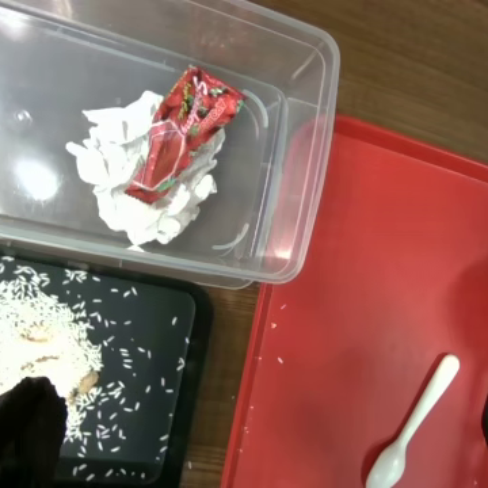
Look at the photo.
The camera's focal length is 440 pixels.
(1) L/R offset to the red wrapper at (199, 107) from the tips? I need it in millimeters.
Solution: 61mm to the left
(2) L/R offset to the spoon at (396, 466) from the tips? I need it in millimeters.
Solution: 119mm to the right
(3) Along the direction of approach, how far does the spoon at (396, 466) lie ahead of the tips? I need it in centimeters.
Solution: around 21.6cm
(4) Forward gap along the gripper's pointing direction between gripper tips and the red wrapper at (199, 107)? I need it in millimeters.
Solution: around 306mm
